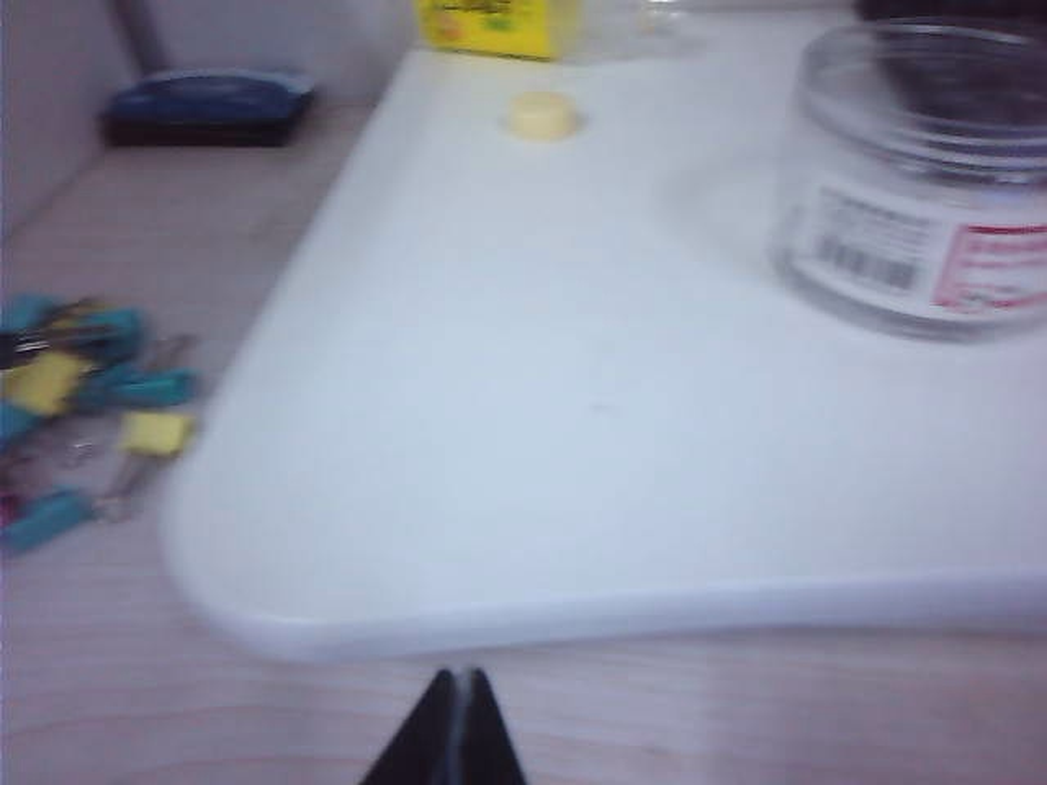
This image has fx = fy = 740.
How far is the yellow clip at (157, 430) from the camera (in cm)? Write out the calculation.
True size ≈ 1.7 cm
Edges: (155, 454), (159, 412)
Size in pixels = √((159 − 155)² + (454 − 412)²) = 42 px
Distance = focal length × true size / size in pixels = 740 × 1.7 / 42 = 30.0 cm
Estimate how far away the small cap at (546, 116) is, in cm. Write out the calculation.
True size ≈ 3.3 cm
Edges: (509, 116), (576, 116)
Size in pixels = 576 − 509 = 67 px
Distance = focal length × true size / size in pixels = 740 × 3.3 / 67 = 36.4 cm
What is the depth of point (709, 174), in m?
0.327
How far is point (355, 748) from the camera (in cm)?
20.6
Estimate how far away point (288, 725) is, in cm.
21.1
